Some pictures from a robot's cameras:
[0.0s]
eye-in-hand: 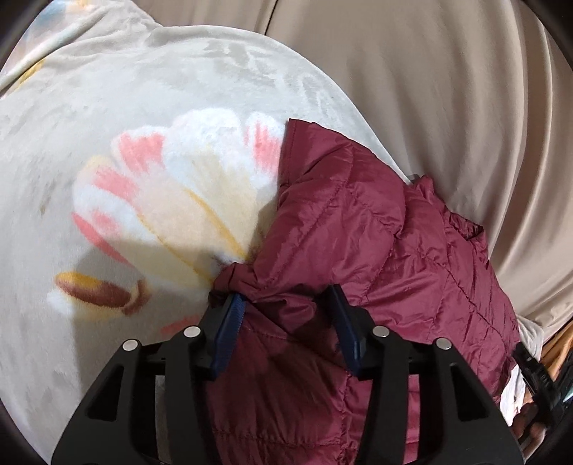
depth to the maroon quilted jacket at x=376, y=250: 13.3 cm
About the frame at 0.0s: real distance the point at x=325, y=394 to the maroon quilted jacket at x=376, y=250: 9.2 cm
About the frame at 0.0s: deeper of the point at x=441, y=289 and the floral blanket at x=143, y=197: the point at x=441, y=289
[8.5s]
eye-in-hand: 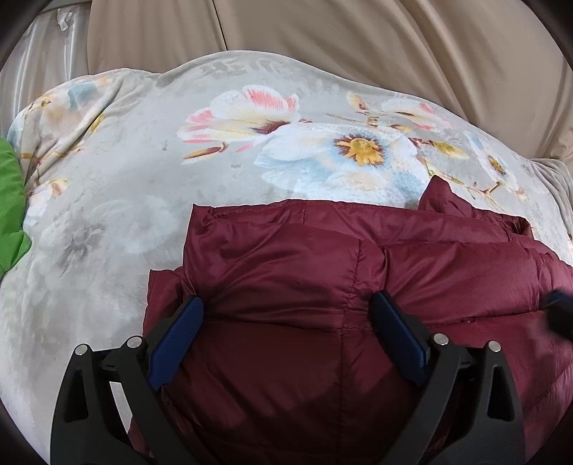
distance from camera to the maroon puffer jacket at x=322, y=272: 10.8 cm
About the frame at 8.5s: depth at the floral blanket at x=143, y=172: 21.9 cm
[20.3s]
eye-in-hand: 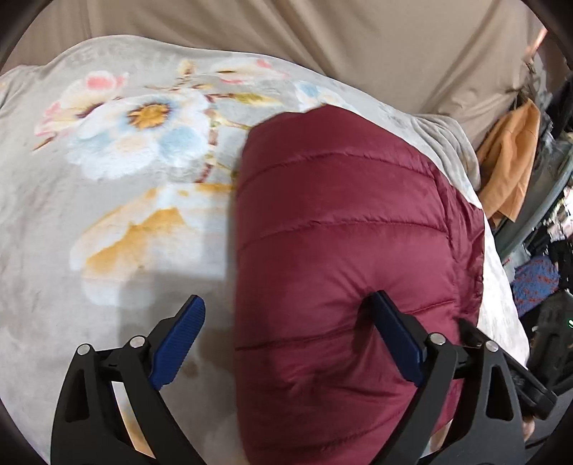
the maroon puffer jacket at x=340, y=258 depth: 11.5 cm
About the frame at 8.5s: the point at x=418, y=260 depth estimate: 11.5 cm
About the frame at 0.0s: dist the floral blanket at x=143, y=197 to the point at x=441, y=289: 21.6 cm
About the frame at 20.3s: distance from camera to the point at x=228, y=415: 10.9 cm
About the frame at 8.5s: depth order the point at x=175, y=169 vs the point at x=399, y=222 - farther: the point at x=175, y=169
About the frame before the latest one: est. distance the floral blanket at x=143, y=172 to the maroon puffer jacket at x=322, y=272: 23.9 cm
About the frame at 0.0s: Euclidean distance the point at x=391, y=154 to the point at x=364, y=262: 22.2 cm
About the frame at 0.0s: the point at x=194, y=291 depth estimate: 10.2 cm
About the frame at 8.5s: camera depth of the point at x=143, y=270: 13.1 cm
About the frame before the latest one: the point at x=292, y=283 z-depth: 10.7 cm
